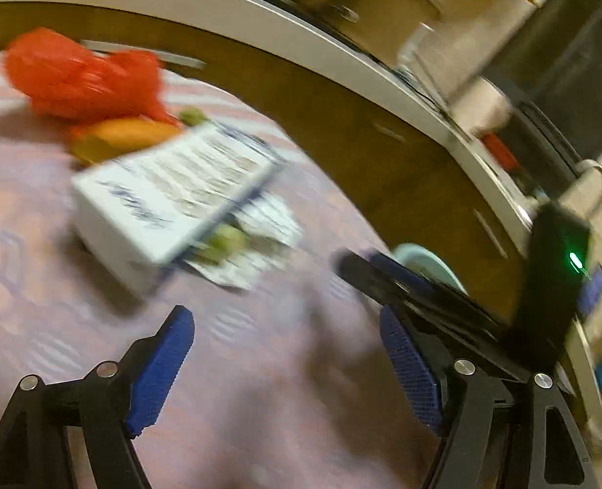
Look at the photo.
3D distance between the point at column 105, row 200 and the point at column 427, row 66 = 1.313 m
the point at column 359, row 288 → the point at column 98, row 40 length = 0.338 m
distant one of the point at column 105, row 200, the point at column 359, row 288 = The point at column 359, row 288
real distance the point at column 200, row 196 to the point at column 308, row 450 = 0.150 m
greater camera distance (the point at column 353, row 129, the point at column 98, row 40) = The point at column 353, row 129
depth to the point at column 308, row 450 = 0.141 m
